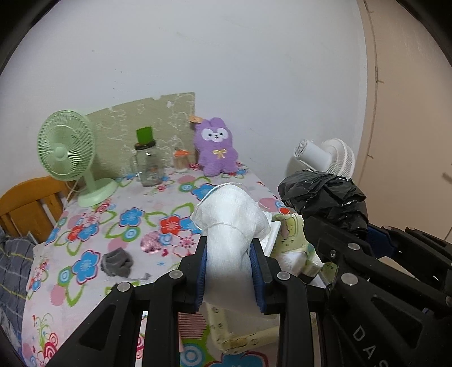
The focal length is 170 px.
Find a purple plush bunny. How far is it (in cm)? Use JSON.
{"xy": [216, 147], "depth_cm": 56.3}
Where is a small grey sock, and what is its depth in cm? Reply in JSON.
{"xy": [117, 262], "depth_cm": 24.3}
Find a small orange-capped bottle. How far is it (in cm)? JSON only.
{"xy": [181, 161], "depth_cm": 59.2}
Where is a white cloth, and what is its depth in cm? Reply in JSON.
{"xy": [230, 217], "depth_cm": 10.7}
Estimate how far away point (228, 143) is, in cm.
58.7
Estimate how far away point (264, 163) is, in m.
0.809
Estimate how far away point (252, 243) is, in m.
0.108
